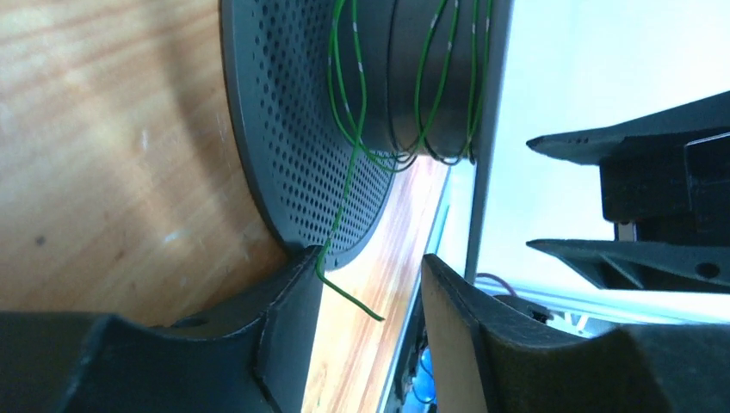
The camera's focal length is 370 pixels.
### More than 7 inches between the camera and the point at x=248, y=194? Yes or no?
No

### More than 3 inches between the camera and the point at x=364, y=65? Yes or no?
Yes

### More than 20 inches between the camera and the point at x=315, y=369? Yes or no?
No

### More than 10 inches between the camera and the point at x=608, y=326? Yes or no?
Yes

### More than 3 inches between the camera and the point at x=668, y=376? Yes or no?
No

